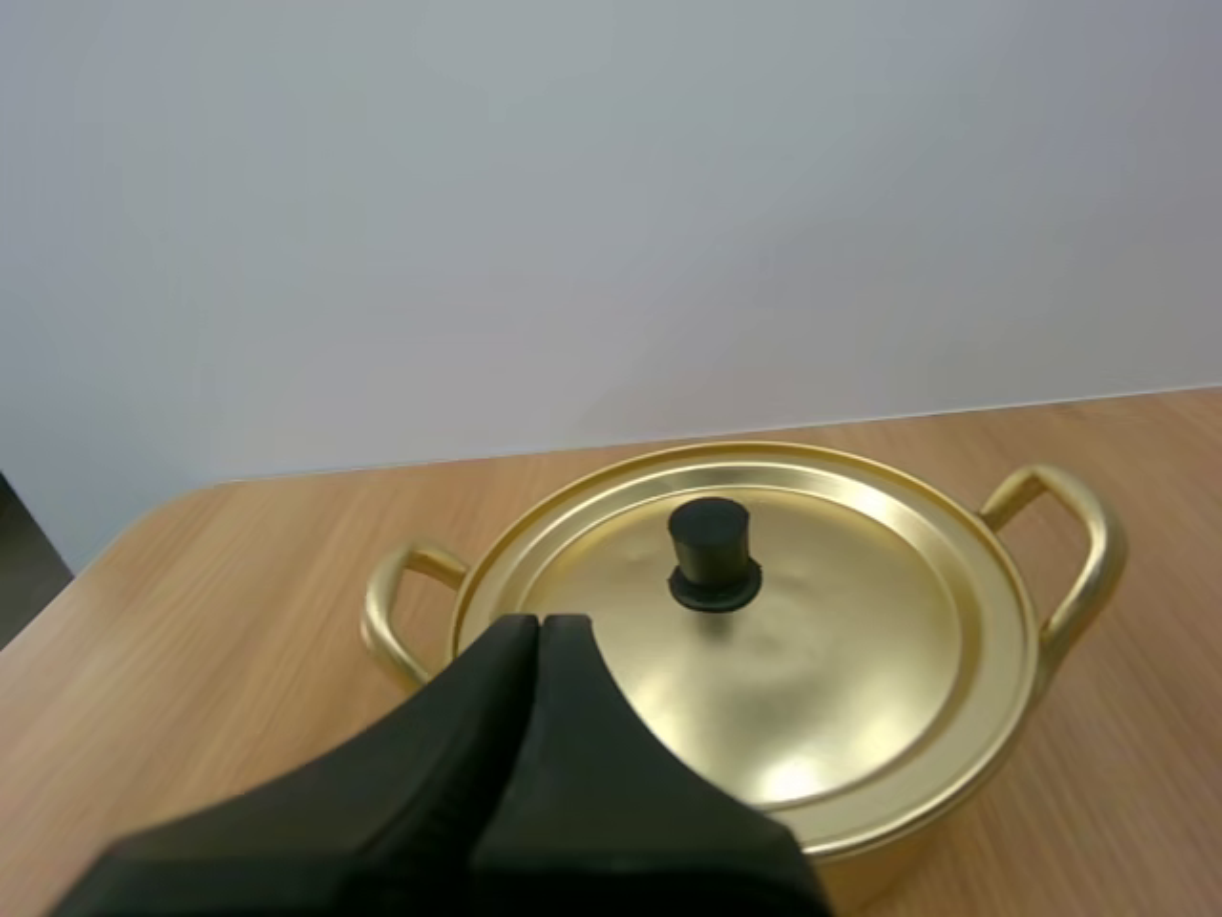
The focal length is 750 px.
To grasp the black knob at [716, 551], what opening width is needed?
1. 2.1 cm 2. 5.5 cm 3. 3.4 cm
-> 1
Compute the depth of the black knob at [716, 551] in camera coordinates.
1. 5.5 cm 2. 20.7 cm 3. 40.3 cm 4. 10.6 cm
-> 2
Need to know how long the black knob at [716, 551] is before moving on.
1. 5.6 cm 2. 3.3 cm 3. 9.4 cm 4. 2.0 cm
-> 2
